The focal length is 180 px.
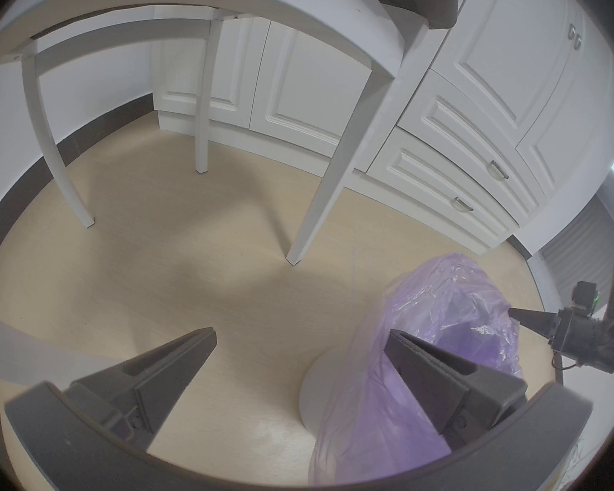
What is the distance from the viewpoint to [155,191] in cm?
37.0

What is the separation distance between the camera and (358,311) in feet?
1.240

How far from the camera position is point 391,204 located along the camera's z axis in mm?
653

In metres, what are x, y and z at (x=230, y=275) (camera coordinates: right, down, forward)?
(-0.144, 0.057, 0.330)

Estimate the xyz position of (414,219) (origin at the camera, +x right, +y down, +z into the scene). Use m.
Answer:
(0.436, -0.103, 0.681)

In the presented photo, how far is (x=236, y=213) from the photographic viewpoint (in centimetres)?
41.7

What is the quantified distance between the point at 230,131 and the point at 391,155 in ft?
1.715

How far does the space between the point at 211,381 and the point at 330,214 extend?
477 mm

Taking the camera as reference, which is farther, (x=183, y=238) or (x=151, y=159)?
(x=151, y=159)

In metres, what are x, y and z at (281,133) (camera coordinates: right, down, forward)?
(-0.077, -0.342, 0.504)

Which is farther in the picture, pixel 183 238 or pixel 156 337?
pixel 183 238

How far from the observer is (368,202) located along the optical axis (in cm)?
63.3

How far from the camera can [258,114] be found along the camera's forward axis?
18.21 inches

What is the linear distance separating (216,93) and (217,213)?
0.385m

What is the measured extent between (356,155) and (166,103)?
70.0 cm

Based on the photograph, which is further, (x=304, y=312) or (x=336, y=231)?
(x=336, y=231)

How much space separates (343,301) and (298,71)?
0.573 metres

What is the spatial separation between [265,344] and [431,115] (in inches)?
26.15

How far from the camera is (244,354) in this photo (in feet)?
0.861

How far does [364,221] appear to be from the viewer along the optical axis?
0.560 meters

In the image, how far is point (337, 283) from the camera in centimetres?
40.0

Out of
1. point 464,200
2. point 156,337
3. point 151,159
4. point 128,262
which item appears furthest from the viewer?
point 464,200

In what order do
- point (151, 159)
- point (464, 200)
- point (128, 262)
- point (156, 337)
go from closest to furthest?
1. point (156, 337)
2. point (128, 262)
3. point (151, 159)
4. point (464, 200)
